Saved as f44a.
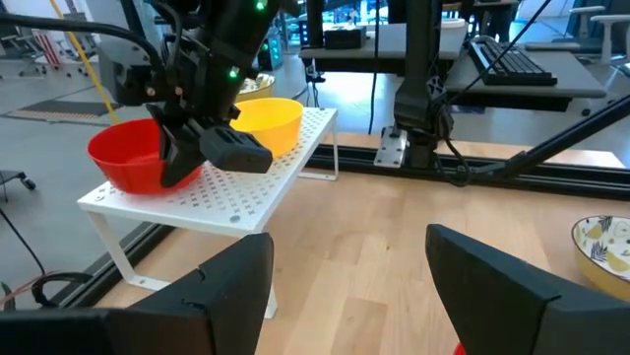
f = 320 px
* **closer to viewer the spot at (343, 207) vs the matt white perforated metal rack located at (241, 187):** the matt white perforated metal rack located at (241, 187)
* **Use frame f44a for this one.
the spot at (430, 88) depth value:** 509 mm
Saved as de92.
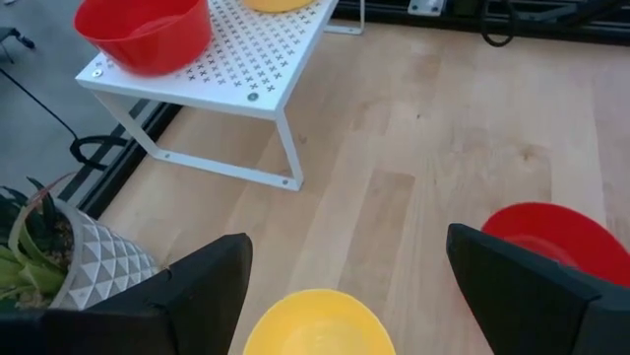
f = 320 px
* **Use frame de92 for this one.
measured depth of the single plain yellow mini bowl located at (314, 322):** 282 mm
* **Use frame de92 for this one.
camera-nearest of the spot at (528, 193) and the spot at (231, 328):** the spot at (231, 328)
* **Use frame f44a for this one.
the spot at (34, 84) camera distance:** 4902 mm
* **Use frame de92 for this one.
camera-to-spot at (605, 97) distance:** 391 mm
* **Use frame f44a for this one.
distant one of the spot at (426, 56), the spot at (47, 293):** the spot at (47, 293)
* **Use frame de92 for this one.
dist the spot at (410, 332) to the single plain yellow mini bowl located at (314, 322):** 85 mm
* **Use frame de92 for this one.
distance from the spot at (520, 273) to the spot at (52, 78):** 2692 mm
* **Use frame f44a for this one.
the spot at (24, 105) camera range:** 4003 mm
